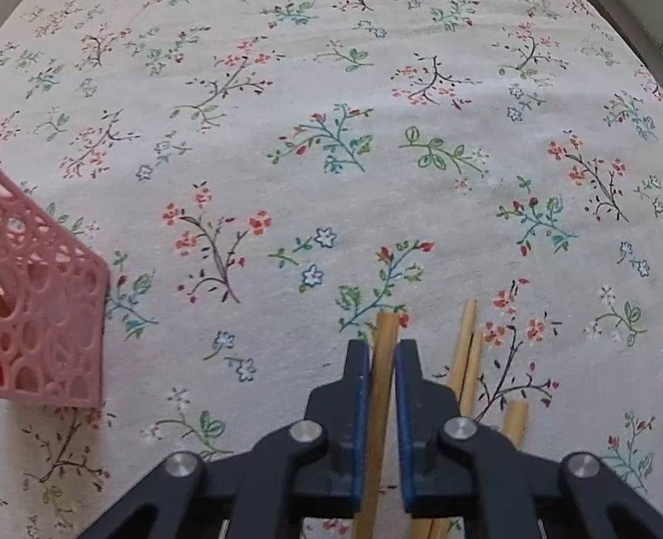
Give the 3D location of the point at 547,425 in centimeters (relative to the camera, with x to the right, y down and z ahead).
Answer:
(8.9, 6.8, 14.3)

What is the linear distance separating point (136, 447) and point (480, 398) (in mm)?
145

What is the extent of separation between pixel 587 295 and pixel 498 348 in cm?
5.4

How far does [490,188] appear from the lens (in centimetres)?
18.0

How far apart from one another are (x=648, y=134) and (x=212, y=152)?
0.266 metres

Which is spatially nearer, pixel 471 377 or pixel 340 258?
pixel 471 377

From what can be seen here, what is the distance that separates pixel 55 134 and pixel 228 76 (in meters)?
0.122

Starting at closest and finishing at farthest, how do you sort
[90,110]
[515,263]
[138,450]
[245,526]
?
1. [245,526]
2. [138,450]
3. [515,263]
4. [90,110]

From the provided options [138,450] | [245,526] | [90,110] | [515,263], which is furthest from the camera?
[90,110]

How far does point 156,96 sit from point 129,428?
0.182 m

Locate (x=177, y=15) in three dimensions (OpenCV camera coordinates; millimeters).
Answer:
(-121, -184, 241)

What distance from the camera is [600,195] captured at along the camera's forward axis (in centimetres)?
17.8

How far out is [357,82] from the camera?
0.685ft

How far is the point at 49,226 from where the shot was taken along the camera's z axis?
123mm

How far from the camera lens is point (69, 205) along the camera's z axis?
0.597 feet

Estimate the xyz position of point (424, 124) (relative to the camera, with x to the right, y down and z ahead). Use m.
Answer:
(0.046, -0.074, 0.192)

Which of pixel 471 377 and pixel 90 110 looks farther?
pixel 90 110

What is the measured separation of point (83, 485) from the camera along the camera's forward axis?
13.6 centimetres

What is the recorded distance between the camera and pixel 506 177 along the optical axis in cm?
18.2

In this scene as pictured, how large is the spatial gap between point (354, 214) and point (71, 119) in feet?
0.649

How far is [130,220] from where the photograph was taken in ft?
0.585

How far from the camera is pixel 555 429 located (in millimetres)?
142

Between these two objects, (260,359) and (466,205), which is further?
(466,205)
